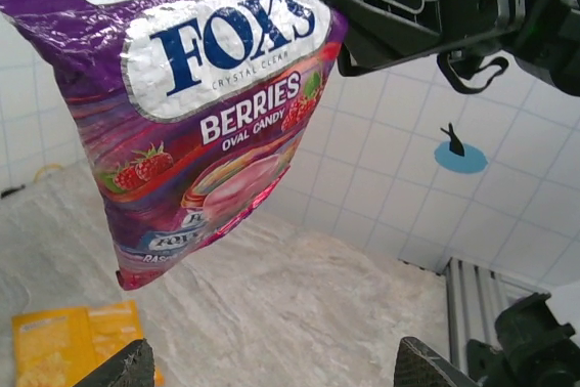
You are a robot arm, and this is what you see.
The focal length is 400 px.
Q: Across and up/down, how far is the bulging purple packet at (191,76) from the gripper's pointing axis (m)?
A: Left: 0.027 m and up: 0.055 m
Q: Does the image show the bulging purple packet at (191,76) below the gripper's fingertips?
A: No
